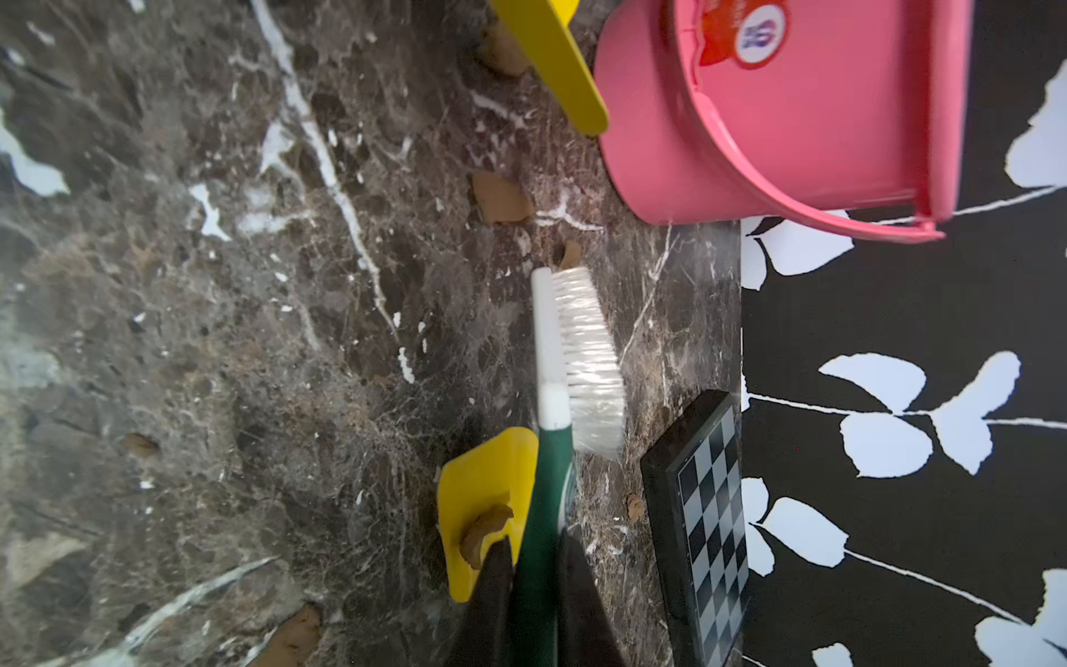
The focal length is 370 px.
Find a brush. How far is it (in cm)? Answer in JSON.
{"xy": [579, 381], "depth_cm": 12.0}
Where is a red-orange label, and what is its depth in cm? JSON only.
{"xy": [742, 26], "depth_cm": 18.4}
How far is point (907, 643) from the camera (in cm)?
44.6
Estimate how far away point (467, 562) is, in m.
0.201
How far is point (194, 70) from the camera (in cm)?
13.0
